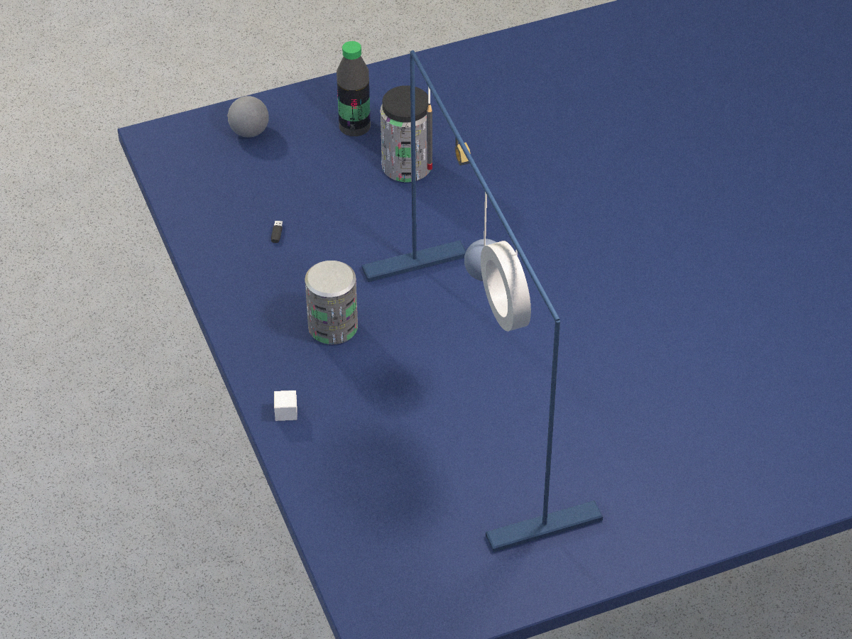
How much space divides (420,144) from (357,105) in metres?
0.149

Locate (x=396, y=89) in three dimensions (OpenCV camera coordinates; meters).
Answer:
(-0.046, -0.360, 3.174)

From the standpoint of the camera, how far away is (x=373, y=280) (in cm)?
308.7

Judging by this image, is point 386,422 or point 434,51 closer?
point 386,422

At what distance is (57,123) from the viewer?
15.040ft

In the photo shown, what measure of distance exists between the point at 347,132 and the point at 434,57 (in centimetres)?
24.2

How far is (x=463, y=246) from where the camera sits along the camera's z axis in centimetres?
312.4

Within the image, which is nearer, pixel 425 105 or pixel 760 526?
pixel 760 526

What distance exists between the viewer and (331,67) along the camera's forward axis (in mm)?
4715

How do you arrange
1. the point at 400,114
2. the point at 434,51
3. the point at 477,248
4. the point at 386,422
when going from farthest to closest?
the point at 434,51 > the point at 400,114 > the point at 386,422 > the point at 477,248

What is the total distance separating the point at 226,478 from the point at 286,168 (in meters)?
0.850

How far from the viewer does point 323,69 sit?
4.708 m

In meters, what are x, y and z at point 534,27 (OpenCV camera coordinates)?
(0.187, -0.504, 3.500)

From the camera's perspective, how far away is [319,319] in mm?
2963

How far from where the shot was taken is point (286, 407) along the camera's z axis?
9.450 feet

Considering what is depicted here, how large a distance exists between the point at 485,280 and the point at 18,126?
2.214m

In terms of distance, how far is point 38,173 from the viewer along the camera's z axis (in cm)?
447.3
